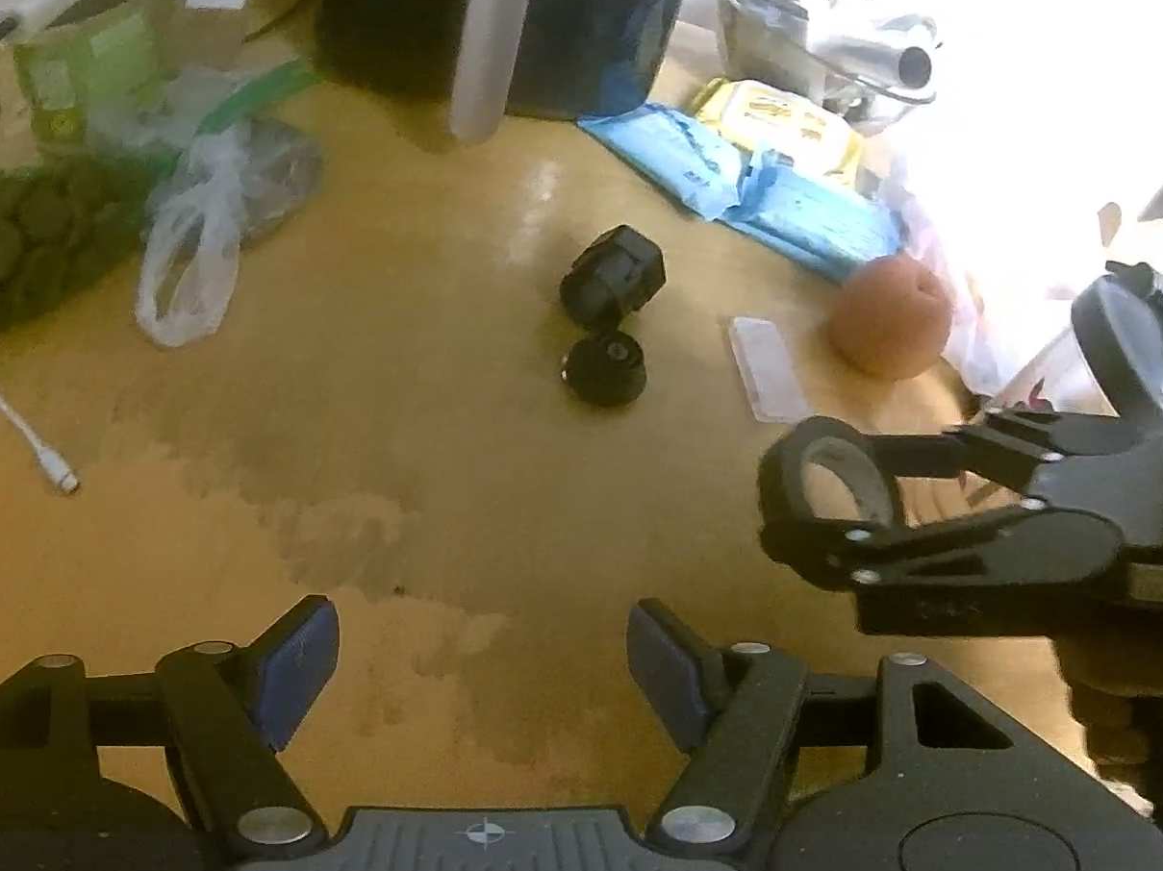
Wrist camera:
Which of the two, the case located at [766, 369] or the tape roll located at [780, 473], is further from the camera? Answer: Farther: the case
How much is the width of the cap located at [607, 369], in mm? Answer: Roughly 42 mm.
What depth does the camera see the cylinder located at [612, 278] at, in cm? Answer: Estimated at 34.7 cm.
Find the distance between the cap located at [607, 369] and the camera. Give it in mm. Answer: Somewhere near 343 mm.
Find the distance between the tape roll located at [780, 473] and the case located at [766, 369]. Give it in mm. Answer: It comes to 133 mm.
